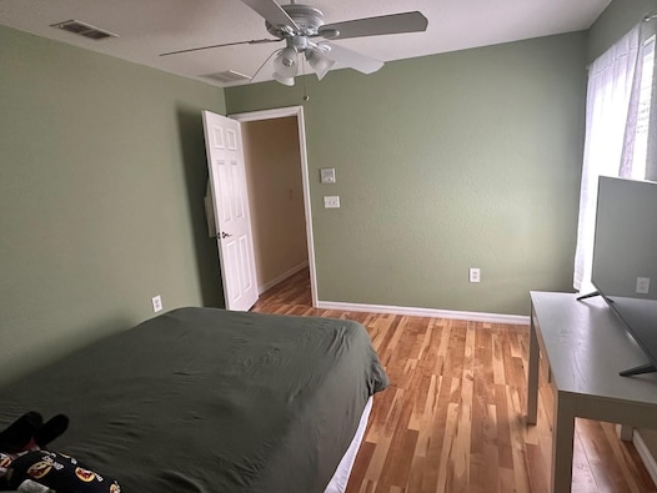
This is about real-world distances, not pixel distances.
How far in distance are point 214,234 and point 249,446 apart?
2757 millimetres

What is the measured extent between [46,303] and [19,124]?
111 centimetres

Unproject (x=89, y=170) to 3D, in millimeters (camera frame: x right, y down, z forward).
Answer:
(-1682, -541, 2755)

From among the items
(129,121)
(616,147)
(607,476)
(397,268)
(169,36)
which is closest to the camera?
(607,476)

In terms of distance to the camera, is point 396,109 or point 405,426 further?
point 396,109

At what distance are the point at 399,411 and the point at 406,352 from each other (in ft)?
2.49

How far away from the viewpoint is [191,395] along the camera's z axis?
163 centimetres

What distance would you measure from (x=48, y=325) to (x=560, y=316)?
2.96m

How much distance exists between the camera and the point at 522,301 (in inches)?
133

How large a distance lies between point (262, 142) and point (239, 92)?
0.94m

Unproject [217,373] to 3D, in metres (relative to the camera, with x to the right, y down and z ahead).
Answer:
(-0.50, 0.58, 1.78)

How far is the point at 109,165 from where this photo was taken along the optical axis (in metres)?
2.90

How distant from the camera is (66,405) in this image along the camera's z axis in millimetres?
1675

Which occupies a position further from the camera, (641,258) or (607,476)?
(607,476)

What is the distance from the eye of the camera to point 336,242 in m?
3.95

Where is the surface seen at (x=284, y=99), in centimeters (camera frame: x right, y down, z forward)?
(-44, -150, 387)

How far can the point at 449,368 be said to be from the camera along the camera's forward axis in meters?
2.78

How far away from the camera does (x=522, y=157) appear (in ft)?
10.3

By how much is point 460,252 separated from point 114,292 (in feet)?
9.47

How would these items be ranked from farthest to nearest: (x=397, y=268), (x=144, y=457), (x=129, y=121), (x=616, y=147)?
(x=397, y=268), (x=129, y=121), (x=616, y=147), (x=144, y=457)

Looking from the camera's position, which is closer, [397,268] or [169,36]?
[169,36]

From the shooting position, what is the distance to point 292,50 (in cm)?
195

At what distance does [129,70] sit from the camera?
3.05m
